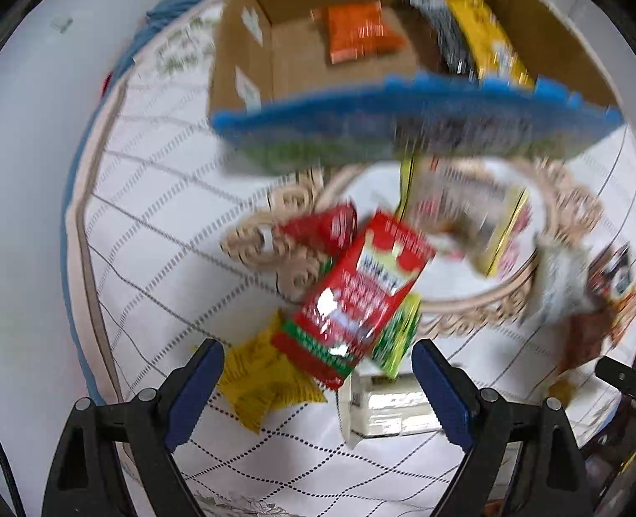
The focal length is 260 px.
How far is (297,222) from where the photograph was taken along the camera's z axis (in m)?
0.209

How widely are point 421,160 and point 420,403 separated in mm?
209

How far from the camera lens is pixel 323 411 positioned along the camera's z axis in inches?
7.44

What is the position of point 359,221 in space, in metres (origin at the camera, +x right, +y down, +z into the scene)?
(0.035, -0.031, 0.213)

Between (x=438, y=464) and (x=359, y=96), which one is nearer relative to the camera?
(x=359, y=96)

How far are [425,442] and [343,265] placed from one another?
185 millimetres

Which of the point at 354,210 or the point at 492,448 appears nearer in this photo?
the point at 492,448

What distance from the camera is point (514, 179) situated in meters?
0.185

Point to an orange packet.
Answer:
(357, 30)

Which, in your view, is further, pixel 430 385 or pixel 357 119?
pixel 357 119

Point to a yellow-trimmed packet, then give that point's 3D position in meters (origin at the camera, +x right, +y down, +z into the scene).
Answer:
[483, 223], at (0.136, -0.030, 0.180)

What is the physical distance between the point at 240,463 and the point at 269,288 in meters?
0.173

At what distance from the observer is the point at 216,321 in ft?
0.643

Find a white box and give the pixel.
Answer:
(382, 403)

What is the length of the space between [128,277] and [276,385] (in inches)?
6.72

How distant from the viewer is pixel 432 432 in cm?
17.9

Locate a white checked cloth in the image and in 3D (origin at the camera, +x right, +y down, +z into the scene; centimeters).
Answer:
(156, 244), at (-14.6, -1.4, 19.9)

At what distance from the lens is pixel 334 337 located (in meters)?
0.165

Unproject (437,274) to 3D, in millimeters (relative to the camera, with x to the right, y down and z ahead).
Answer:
(101, 13, 201)

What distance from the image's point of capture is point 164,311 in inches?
7.67

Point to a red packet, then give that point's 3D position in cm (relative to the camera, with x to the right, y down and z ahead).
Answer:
(357,294), at (2.6, 2.4, 17.0)

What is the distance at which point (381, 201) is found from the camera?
0.697ft

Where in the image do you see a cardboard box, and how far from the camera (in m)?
[298, 63], 0.220 m
